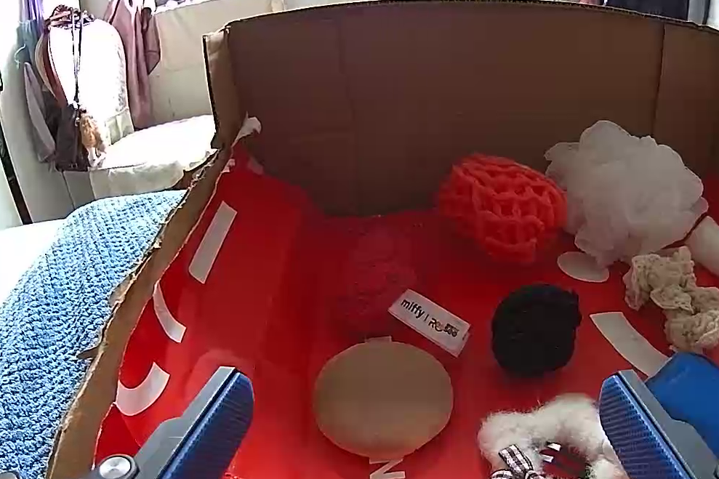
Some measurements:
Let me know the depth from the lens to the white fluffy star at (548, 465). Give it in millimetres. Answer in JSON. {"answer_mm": 130}
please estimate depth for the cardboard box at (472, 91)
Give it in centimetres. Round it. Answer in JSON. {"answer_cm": 26}
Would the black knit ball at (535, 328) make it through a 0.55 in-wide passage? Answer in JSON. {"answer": false}
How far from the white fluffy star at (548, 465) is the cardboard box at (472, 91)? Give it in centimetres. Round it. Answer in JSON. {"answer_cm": 21}
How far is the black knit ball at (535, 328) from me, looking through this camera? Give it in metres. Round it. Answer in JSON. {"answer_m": 0.17}
